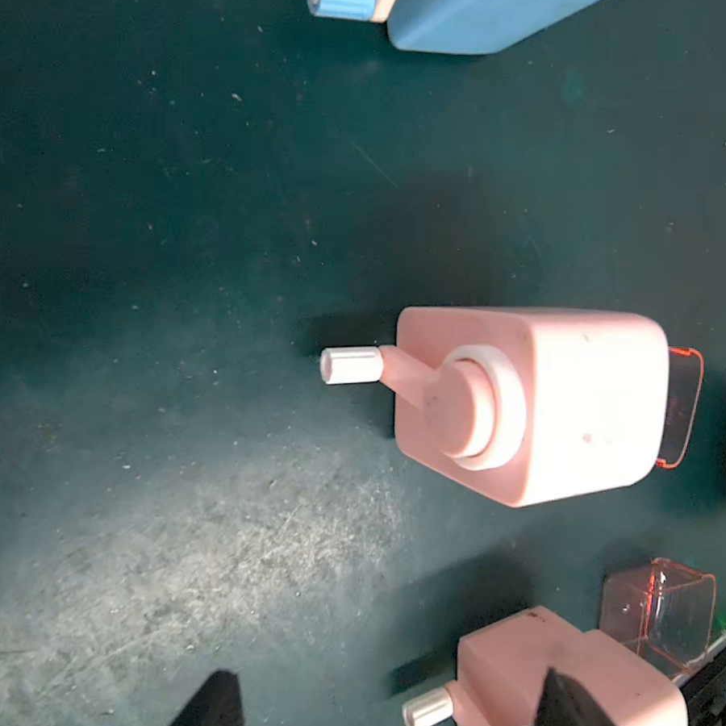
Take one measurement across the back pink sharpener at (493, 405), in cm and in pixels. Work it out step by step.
Actual size ≈ 5.4 cm
Edge pixels: (492, 498), (495, 309)
Apparent size = √((495 - 492)² + (498 - 309)²) = 189 px
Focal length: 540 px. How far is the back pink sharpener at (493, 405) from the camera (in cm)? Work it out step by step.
Distance from the camera = focal length · actual size / apparent size = 540 · 5.4 / 189 = 15.4 cm
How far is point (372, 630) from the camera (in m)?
0.227
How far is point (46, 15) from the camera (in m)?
0.143
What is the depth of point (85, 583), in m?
0.169
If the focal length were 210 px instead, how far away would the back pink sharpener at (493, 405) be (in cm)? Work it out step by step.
Distance from the camera = focal length · actual size / apparent size = 210 · 5.4 / 189 = 6.0 cm
